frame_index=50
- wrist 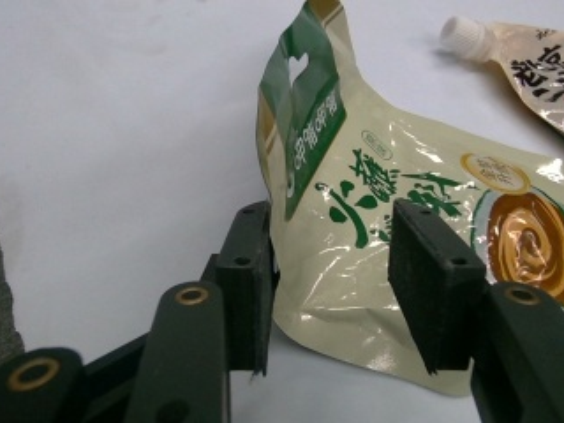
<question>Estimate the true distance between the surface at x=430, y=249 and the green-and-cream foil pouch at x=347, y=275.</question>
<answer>5.4 cm</answer>
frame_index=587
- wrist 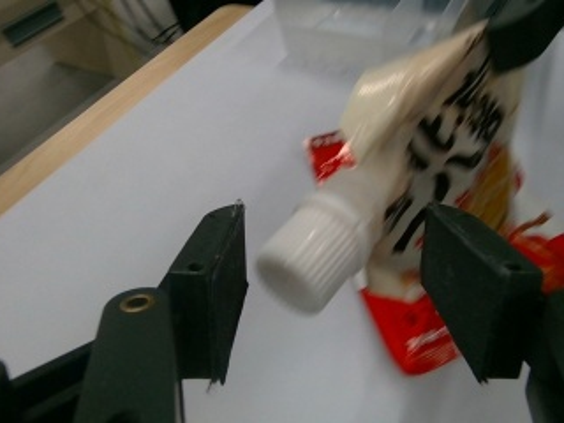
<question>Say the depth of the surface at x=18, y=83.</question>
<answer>177.2 cm</answer>
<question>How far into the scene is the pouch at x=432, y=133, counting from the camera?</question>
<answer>11.2 cm</answer>
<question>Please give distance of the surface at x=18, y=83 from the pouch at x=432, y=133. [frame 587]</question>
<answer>215.6 cm</answer>
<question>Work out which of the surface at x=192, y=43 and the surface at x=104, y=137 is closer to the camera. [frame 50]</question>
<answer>The surface at x=104, y=137</answer>
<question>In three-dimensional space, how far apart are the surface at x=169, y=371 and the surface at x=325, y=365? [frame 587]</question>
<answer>20.5 cm</answer>
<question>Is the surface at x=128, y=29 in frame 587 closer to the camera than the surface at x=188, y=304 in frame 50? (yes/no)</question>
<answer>No</answer>
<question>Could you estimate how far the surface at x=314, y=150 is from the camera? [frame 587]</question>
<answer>35.0 cm</answer>
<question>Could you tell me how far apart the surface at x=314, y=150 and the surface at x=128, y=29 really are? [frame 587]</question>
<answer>148.4 cm</answer>
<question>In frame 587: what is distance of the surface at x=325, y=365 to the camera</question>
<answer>24.0 cm</answer>
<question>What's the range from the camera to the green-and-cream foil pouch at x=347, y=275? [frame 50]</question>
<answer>12.8 cm</answer>
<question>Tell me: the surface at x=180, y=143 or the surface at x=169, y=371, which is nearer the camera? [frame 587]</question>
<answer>The surface at x=169, y=371</answer>
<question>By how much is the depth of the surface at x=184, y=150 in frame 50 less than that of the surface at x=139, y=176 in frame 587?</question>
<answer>21.6 cm</answer>
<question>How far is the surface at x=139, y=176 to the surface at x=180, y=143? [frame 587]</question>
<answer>5.5 cm</answer>
